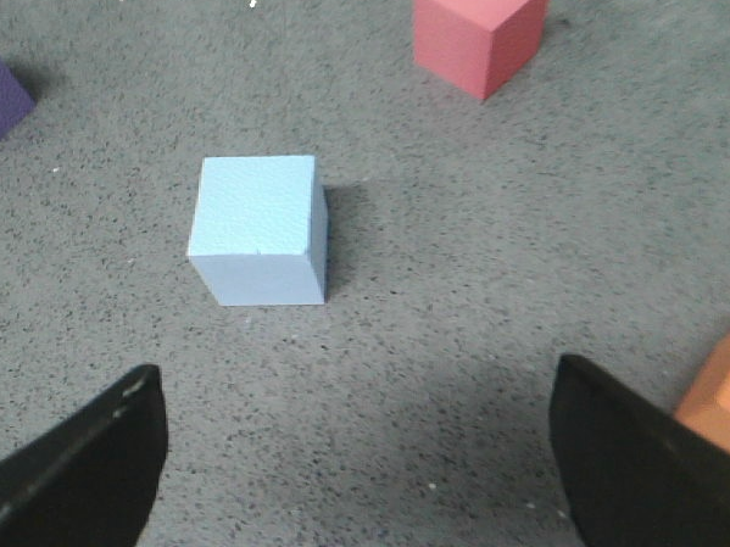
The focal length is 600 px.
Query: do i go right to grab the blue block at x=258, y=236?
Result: No.
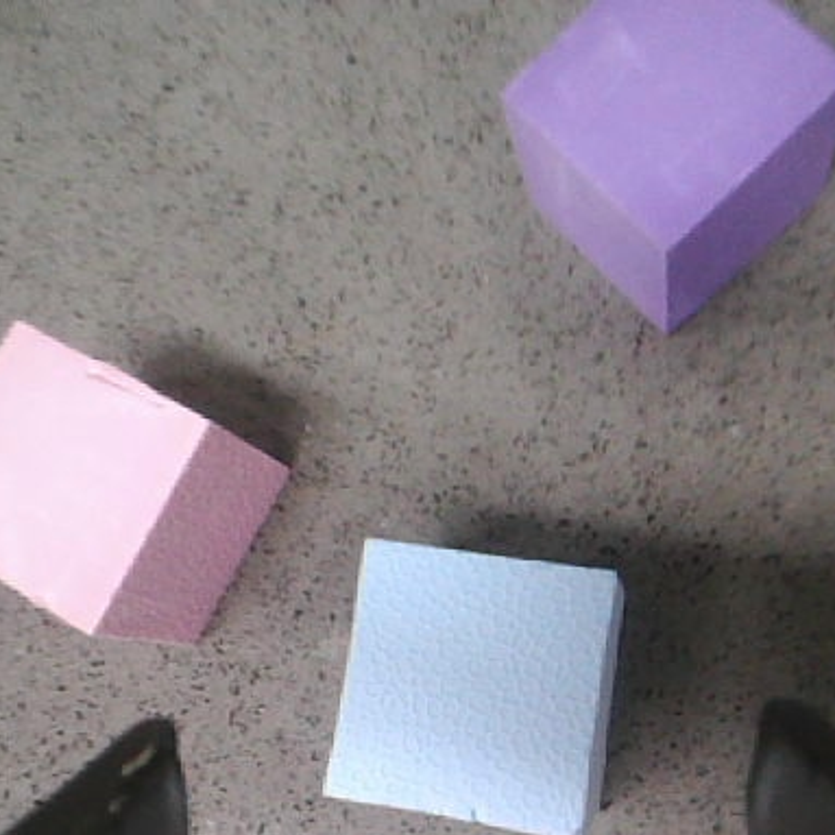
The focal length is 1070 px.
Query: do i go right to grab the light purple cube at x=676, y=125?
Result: Yes.
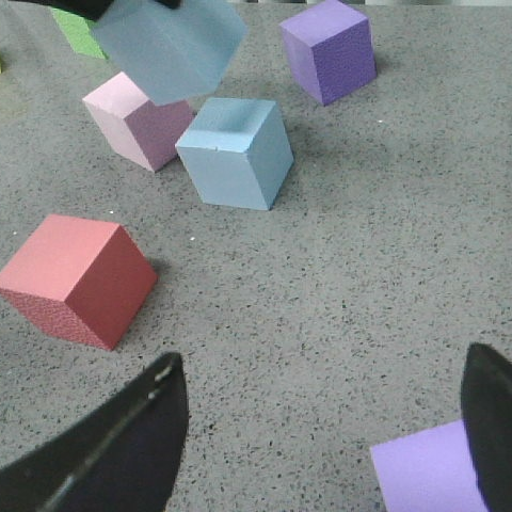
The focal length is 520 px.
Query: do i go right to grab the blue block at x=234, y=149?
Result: No.
